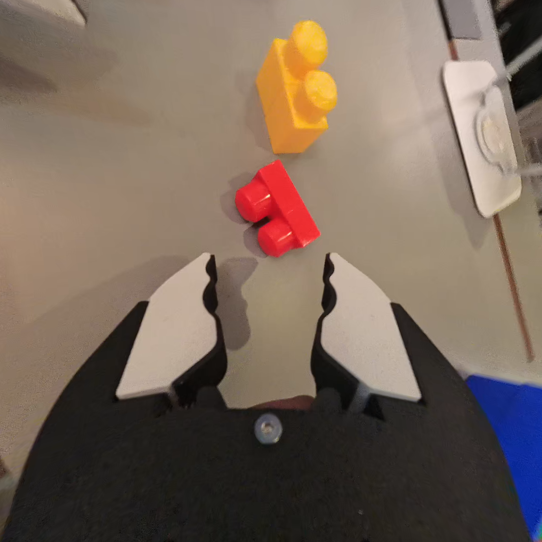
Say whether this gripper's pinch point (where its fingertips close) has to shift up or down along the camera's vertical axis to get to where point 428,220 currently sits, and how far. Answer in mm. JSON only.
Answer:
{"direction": "up", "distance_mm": 55}

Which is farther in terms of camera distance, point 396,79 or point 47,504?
point 396,79

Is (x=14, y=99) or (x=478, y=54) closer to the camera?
(x=14, y=99)

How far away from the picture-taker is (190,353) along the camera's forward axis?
0.069 m

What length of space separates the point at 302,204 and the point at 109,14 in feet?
0.584

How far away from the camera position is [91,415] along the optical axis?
0.055 metres

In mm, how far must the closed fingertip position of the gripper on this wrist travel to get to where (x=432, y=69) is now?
383

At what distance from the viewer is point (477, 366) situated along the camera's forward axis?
32.4 centimetres

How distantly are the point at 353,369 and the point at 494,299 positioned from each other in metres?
0.432

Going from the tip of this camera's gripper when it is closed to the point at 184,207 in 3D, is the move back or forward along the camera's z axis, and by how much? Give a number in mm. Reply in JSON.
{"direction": "forward", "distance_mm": 21}

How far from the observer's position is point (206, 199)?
0.172 m

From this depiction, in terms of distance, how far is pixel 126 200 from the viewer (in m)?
0.149

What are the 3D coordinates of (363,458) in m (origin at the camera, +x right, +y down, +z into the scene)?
(0.018, 0.037, 0.045)

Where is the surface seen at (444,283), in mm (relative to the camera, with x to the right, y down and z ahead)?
(228, 16, 299)

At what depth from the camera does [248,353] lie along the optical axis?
0.180m

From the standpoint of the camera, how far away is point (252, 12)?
0.197 metres

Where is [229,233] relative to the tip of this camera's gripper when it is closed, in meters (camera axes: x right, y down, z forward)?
(-0.032, -0.020, 0.034)

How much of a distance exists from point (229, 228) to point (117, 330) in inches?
4.59

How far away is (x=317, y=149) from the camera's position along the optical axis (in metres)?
0.220

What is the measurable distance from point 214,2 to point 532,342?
653 mm

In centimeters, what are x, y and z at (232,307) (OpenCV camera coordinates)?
(-3.0, 2.8, 17.6)

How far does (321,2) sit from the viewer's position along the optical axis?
231 mm

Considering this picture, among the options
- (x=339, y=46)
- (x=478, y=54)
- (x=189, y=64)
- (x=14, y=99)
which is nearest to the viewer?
(x=14, y=99)

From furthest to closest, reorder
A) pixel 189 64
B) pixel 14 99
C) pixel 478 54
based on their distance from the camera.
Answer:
pixel 478 54, pixel 189 64, pixel 14 99

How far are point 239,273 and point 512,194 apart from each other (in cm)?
49.9

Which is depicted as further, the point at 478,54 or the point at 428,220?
the point at 478,54

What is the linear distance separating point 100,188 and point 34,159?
0.034 m
